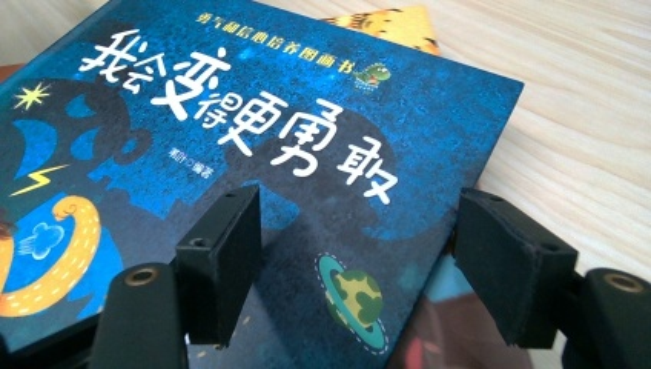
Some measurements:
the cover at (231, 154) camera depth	11 cm
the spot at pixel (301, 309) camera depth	8 cm
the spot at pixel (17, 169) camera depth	12 cm
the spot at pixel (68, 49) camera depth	17 cm
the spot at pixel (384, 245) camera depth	9 cm
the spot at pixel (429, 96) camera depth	12 cm
